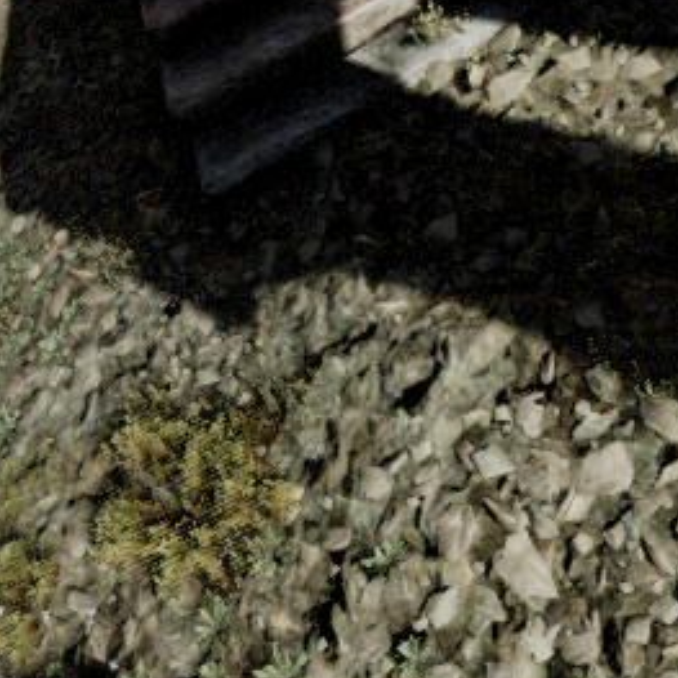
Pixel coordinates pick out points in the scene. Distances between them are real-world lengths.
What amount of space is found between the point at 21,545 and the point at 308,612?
5.62ft

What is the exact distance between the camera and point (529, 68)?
4470 mm

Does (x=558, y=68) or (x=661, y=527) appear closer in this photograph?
(x=661, y=527)

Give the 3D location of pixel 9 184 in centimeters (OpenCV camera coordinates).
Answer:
(-270, -127, 645)

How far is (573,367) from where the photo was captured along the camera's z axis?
3698mm

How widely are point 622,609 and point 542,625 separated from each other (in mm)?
292

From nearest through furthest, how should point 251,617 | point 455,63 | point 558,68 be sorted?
point 251,617, point 558,68, point 455,63

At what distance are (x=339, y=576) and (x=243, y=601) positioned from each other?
475 mm

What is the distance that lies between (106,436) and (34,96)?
12.1 feet

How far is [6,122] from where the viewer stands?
6842mm

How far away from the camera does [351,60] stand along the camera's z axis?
16.7ft

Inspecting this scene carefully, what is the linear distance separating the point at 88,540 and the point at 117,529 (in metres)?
0.40

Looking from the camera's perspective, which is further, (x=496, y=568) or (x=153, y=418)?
(x=153, y=418)

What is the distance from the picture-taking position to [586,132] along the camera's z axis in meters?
4.14

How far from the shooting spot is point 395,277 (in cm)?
431

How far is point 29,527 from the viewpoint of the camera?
15.5 ft

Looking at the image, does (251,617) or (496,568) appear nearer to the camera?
(496,568)

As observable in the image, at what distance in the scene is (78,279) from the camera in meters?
5.46

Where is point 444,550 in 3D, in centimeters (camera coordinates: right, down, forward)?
(41, 81, 362)

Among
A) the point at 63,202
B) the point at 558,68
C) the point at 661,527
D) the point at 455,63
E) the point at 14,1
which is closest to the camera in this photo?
the point at 661,527

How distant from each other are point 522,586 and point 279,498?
1114mm

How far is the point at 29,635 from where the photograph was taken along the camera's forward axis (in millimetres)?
4329

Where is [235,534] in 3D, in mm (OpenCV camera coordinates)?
(-486, 844, 3987)
